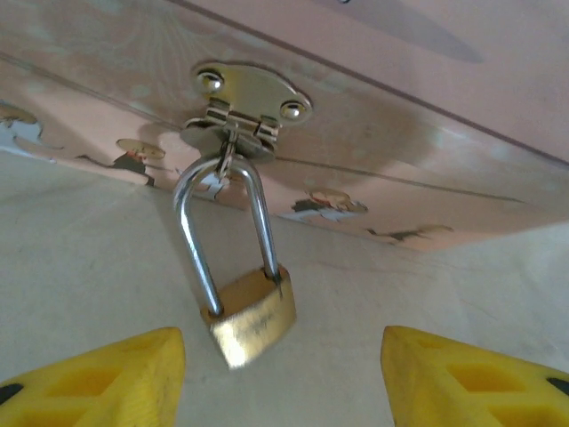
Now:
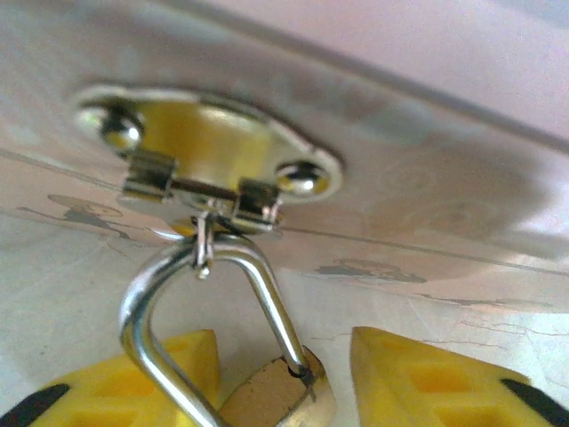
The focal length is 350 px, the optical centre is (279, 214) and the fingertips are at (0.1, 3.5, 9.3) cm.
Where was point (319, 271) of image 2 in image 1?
[295, 209]
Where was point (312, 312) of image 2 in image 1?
[288, 250]
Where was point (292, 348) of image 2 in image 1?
[270, 253]
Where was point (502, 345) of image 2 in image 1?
[430, 275]
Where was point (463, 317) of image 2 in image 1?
[400, 253]
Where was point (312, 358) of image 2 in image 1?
[282, 268]
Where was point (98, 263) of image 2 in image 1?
[129, 204]
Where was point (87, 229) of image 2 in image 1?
[122, 177]
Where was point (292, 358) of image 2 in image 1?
[268, 262]
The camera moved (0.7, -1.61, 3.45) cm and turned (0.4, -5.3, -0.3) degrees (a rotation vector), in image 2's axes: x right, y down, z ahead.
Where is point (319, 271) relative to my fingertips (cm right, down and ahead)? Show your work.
Match in image 1: (295, 209)
Lens distortion: small
Without the rotation = (295, 209) rotated by (-0.4, 5.3, 0.3) degrees = (328, 212)
Shift in y = 212 - 271 = -59 px
Pixels from centre = 212 - 214 = -2 px
Depth = (focal length * move down - pixels from centre * move ahead) / shift = (350 * (-1.61) - (-2) * 3.45) / (-59) = (-563.5 - (-6.9)) / (-59) = -556.6 / (-59) = 9.4 cm
Right of the camera = (x - centre x) * depth / focal length = (319 - 279) * 9.4 / 350 = 1.1 cm
Down from the camera = (y - centre y) * depth / focal length = (271 - 214) * 9.4 / 350 = 1.5 cm
From the fingertips = (right, down, depth) - fingertips = (1.1, 1.5, 9.4) - (0.1, 3.5, 9.3) = (1.0, -2.0, 0.1) cm
Would the fingertips close on that exact spot? maybe
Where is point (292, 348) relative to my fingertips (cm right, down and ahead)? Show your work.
Match in image 1: (270, 253)
Lens distortion: small
Without the rotation = (270, 253) rotated by (-0.4, 5.3, 0.3) degrees = (302, 256)
Shift in y = 256 - 348 = -92 px
Pixels from centre = 256 - 214 = 42 px
Depth = (focal length * move down - pixels from centre * move ahead) / shift = (350 * (-1.61) - 42 * 3.45) / (-92) = (-563.5 - 144.9) / (-92) = -708.4 / (-92) = 7.7 cm
Right of the camera = (x - centre x) * depth / focal length = (292 - 279) * 7.7 / 350 = 0.3 cm
Down from the camera = (y - centre y) * depth / focal length = (348 - 214) * 7.7 / 350 = 2.9 cm
From the fingertips = (right, down, depth) - fingertips = (0.3, 2.9, 7.7) - (0.1, 3.5, 9.3) = (0.2, -0.6, -1.6) cm
Would the fingertips close on that exact spot? maybe
